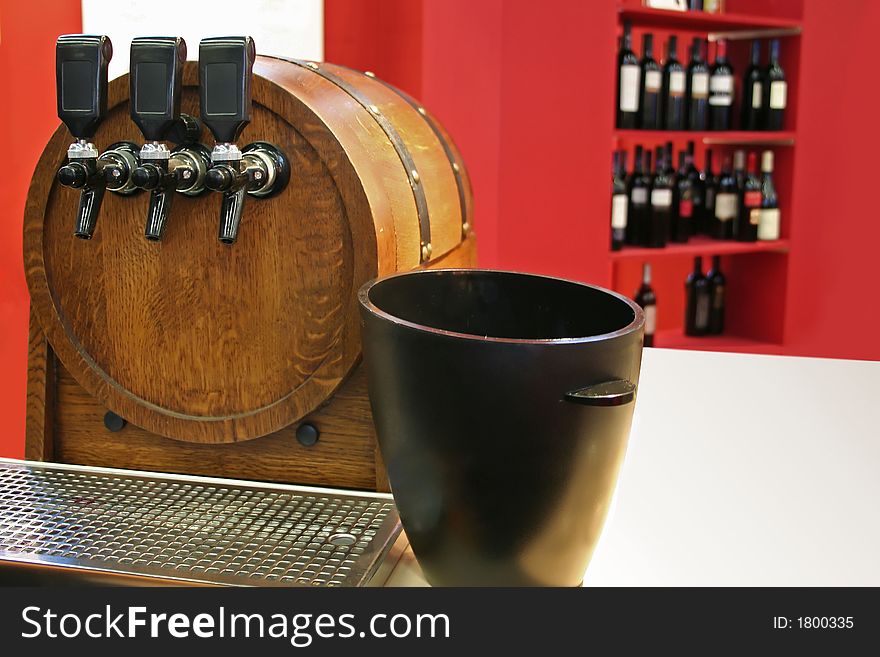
**Question:** Is the black ice bucket at (500,417)'s width under 0.096 m?
**Answer:** No

**Question:** Tell me the width of the wooden barrel stand at (244,297) in the real world. In metres, please. No need to be exact.
**Answer:** Around 0.4 m

**Question:** Measure the wine bottle at (627,82) for me, longest side. In metres, please. No need to be exact.
**Answer:** Around 0.3 m

**Question:** what length is the ice bucket rim at (492,339)
In metres, please. No need to be exact.
**Answer:** Around 0.2 m

**Question:** Along whichever side is longest, how long is the beer tap at (227,129) in metres? No need to be exact.
**Answer:** Around 0.2 m

**Question:** distance from camera to the wine bottle at (627,82) in metres? No need to be exact.
**Answer:** Around 3.8 m

